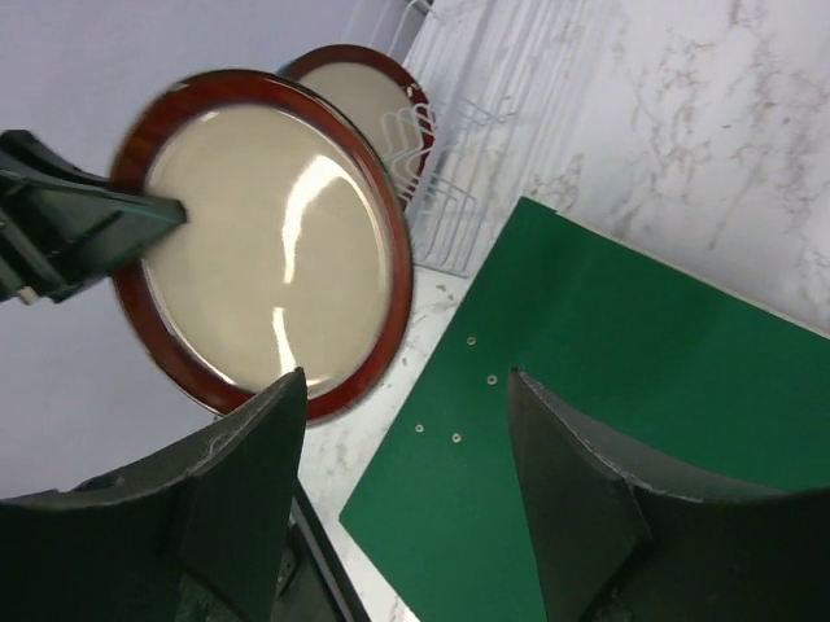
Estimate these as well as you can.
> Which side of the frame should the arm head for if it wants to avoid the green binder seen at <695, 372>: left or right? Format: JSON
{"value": "left"}
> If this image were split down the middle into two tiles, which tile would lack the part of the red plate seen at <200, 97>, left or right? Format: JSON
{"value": "right"}
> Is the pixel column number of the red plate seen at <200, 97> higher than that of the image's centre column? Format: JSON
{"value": "no"}
